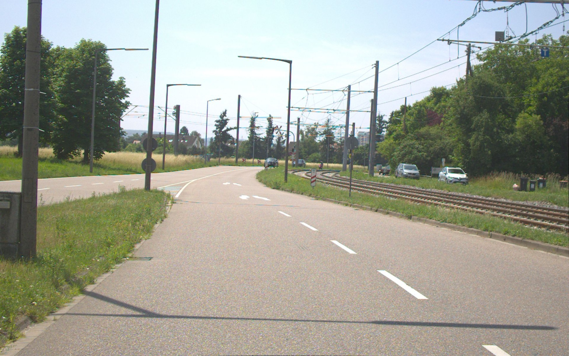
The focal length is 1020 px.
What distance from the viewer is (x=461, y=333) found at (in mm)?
9184

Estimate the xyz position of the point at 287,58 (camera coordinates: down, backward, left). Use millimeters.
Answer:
(-8026, -70759, -336)

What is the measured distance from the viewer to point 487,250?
741 inches

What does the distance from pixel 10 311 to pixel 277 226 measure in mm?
15360

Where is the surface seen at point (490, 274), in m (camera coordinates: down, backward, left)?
(1.40, -14.35, -2.94)

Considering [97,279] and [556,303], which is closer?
[556,303]

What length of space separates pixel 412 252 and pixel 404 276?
4130 millimetres

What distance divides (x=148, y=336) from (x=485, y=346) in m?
2.87

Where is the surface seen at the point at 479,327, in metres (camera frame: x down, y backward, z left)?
(1.43, -9.54, -1.85)

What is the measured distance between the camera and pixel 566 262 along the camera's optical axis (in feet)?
54.3

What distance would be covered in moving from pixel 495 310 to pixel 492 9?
2634 cm

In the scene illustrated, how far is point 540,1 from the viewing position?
3620 cm

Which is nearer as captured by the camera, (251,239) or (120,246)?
(120,246)

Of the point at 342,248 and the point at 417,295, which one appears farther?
the point at 342,248

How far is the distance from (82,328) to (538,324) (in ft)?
14.2

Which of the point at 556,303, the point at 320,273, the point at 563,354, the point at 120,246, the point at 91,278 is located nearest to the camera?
the point at 563,354

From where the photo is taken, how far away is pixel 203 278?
43.7ft

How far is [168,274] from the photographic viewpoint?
44.8ft

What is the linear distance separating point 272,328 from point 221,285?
326 centimetres

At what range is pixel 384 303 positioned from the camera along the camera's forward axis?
11.1 metres

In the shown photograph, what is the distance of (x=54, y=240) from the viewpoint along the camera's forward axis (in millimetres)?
15596

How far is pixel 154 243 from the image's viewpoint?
1882 cm

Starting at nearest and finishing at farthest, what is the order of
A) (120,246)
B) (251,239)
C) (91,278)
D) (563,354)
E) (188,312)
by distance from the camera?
(563,354), (188,312), (91,278), (120,246), (251,239)
